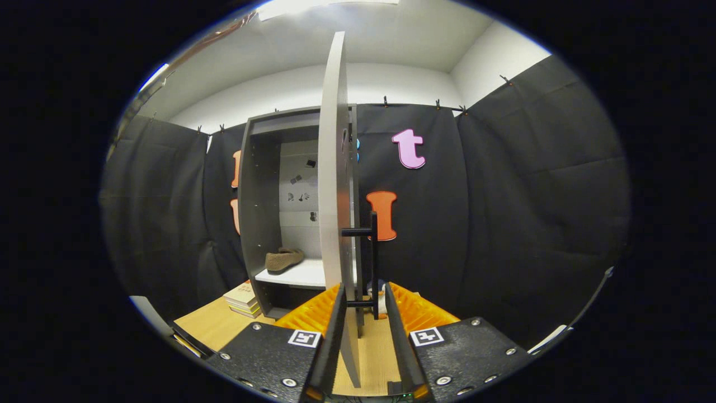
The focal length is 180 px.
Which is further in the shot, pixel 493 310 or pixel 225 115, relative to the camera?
pixel 225 115

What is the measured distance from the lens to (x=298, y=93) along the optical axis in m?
1.196

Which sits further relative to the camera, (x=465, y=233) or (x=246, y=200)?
(x=465, y=233)

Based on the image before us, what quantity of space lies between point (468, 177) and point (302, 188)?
2.906 ft

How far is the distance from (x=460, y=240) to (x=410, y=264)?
321mm

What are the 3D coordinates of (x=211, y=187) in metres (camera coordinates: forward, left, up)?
(0.923, 1.029, 0.164)

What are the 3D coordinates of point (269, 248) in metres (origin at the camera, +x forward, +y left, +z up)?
(0.621, 0.358, -0.172)

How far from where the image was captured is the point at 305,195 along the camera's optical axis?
0.760 metres

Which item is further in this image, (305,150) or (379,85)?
(379,85)

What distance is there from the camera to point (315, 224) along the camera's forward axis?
29.79 inches

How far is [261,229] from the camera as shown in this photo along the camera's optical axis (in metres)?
0.579

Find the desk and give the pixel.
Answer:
(212, 324)

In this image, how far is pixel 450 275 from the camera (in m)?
0.916

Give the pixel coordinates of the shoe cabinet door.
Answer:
[334, 168]

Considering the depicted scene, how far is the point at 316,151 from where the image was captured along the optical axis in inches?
30.14

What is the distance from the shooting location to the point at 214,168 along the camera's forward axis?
93.8 cm

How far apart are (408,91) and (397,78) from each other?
0.231 m

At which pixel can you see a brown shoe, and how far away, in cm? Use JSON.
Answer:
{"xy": [283, 259], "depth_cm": 55.8}

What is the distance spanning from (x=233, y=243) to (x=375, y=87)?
5.607 ft

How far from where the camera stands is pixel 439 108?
3.026 feet

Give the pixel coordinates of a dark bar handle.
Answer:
(373, 263)
